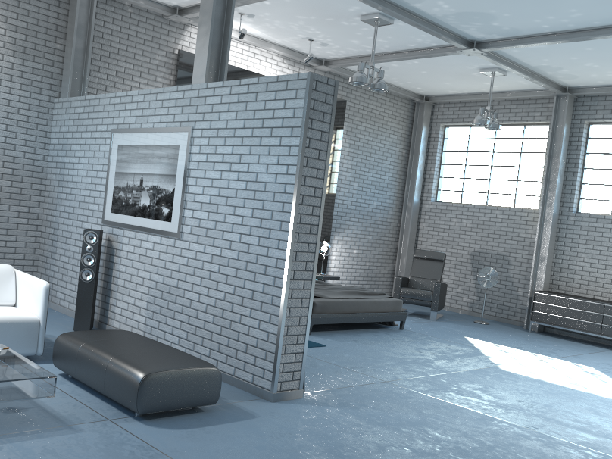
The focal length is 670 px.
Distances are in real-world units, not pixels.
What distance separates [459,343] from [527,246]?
3.39m

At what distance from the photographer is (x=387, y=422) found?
4.90m

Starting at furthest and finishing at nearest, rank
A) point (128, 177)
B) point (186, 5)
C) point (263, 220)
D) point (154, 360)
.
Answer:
point (186, 5), point (128, 177), point (263, 220), point (154, 360)

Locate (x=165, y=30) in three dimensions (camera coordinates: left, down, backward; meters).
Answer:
(1.92, -2.71, -9.23)

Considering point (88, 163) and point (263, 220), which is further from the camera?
point (88, 163)

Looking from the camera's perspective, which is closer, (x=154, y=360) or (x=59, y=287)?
(x=154, y=360)

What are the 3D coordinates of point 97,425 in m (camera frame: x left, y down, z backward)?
(1.29, 1.21, -4.11)

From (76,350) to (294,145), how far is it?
2193mm

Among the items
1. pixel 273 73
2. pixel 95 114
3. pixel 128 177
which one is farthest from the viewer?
pixel 273 73

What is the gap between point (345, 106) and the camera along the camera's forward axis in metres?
11.6

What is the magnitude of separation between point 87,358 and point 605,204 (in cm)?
891

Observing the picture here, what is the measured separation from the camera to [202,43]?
6.11 m

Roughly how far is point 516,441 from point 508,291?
23.6 feet

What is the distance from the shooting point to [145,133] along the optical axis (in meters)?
6.63

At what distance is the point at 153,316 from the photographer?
249 inches

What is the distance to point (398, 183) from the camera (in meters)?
13.1

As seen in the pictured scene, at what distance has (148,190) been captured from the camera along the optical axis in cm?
651

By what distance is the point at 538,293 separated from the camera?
10737 millimetres

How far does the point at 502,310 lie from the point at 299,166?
7.80 m

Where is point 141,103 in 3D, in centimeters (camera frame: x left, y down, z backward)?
(165, -126, -675)

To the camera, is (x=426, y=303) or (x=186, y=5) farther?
(x=426, y=303)

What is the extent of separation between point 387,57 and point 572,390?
5.55 metres

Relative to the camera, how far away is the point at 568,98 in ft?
35.7
